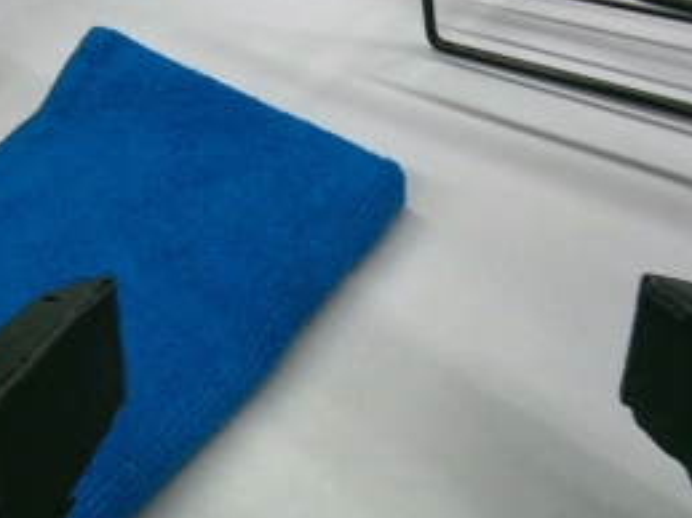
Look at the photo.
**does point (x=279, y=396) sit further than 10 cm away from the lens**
yes

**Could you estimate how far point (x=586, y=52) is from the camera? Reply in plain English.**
Roughly 21.0 cm from the viewpoint.

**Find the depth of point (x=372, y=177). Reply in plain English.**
That's 17.4 cm.

